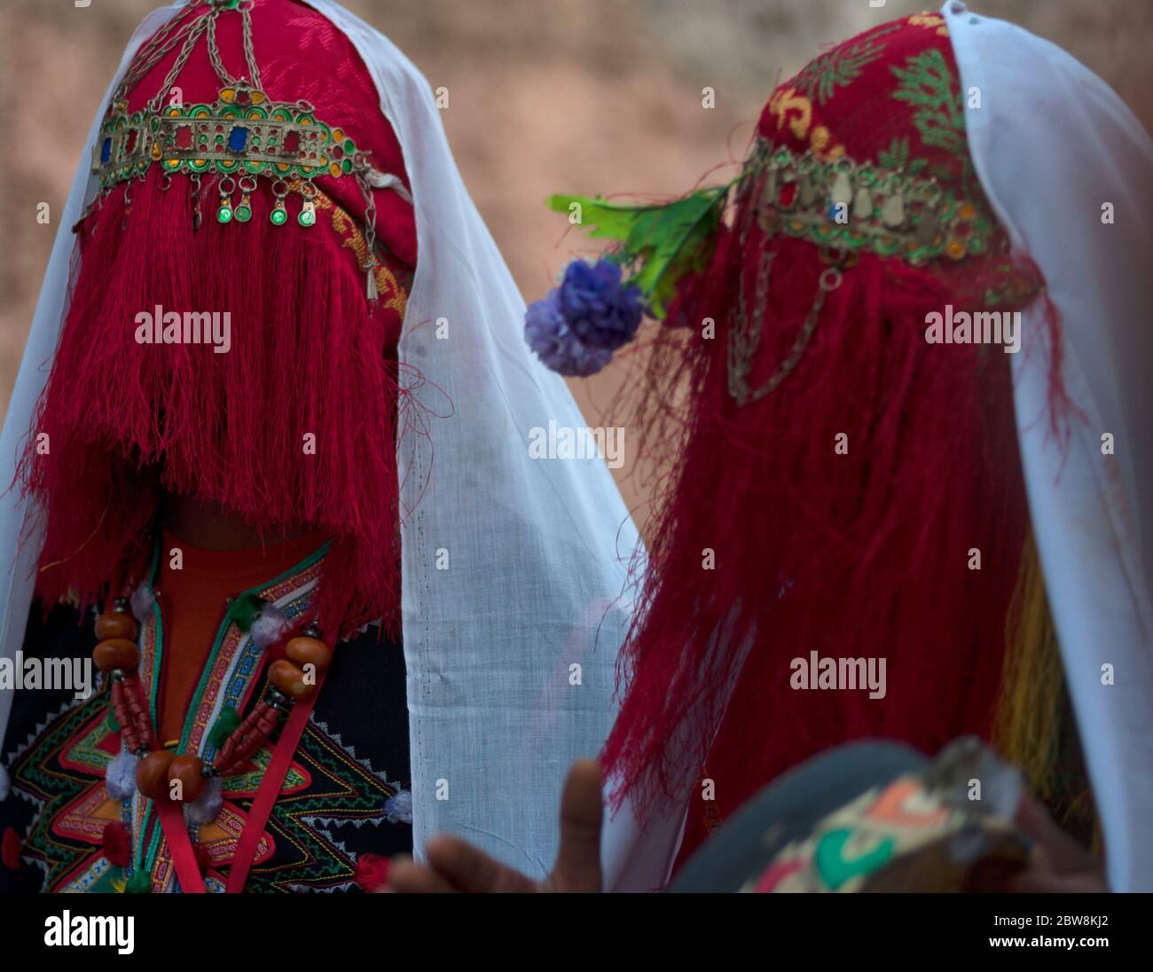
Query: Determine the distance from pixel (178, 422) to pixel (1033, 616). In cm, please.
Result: 61
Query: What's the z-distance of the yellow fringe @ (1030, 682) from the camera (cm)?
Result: 111
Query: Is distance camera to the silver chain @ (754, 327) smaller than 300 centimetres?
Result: Yep
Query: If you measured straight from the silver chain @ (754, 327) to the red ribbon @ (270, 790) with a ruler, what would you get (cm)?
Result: 50
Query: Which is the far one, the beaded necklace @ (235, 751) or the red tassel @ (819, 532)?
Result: beaded necklace
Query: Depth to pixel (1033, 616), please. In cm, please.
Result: 111
